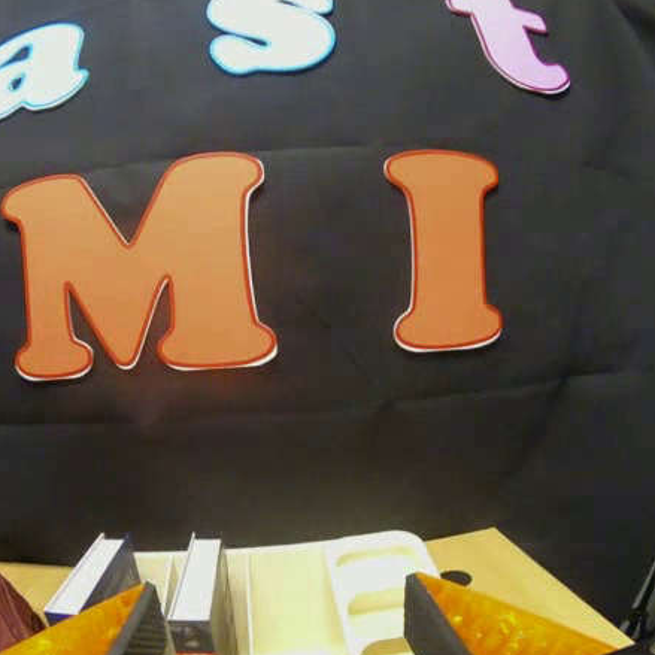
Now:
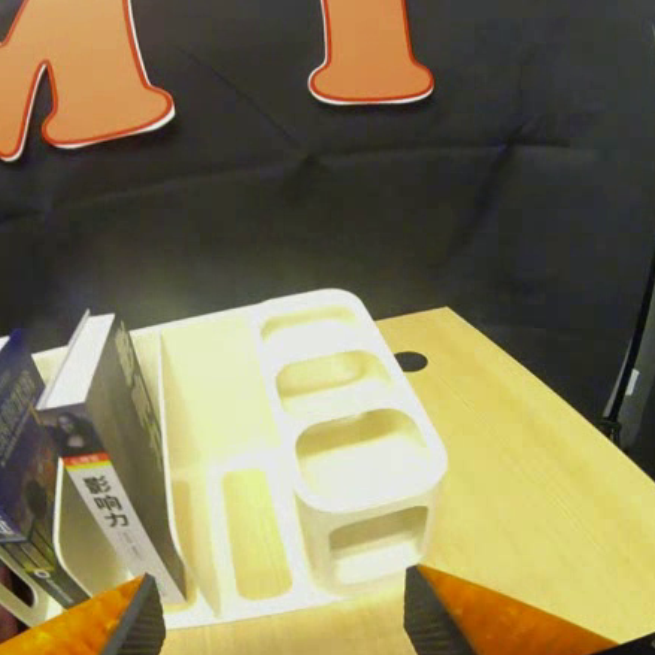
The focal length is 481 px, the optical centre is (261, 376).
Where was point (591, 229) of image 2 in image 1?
[630, 445]
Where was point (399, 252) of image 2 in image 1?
[456, 482]
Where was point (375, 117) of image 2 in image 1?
[448, 362]
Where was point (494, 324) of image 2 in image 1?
[535, 541]
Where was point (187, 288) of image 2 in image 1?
[266, 503]
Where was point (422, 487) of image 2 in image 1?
out of view
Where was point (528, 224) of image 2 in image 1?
[574, 447]
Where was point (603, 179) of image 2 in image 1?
[643, 397]
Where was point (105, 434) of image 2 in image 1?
[216, 641]
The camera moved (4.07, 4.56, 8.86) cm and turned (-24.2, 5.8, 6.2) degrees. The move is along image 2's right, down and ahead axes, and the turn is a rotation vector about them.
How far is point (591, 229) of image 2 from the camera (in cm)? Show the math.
Same point in image 1: (630, 445)
Lens distortion: too large to triangulate
Depth by eye ≈ 58.5 cm
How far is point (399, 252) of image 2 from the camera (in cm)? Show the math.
Same point in image 1: (456, 482)
Lens distortion: too large to triangulate
Depth by eye ≈ 64.0 cm
